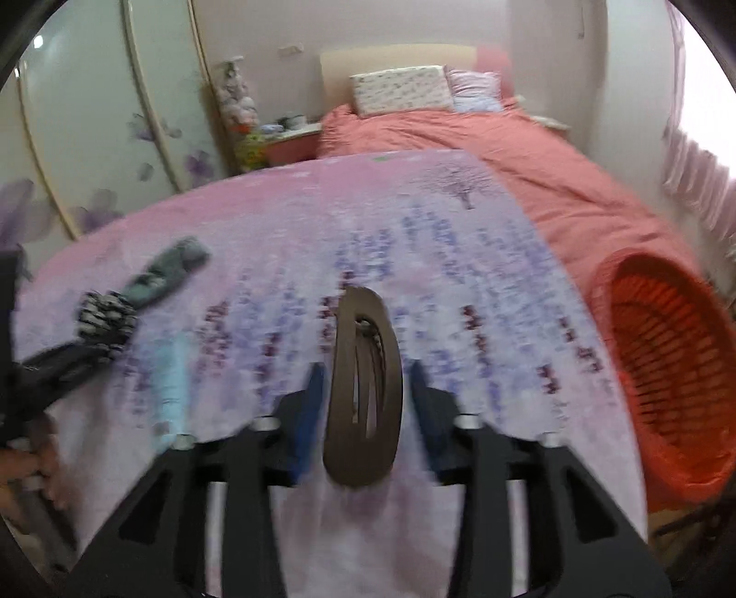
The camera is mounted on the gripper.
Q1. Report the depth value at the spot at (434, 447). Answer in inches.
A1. Roughly 2.7 in from the viewpoint.

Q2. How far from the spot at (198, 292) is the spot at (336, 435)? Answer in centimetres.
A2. roughly 19.8 cm

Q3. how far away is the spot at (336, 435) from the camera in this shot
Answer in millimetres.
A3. Approximately 93 mm.

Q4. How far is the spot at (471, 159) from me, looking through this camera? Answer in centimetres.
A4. 35.3 cm from the camera.

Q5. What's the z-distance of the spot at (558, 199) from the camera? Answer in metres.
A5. Maybe 0.752 m.

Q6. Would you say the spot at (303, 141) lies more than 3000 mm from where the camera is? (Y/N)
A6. N.

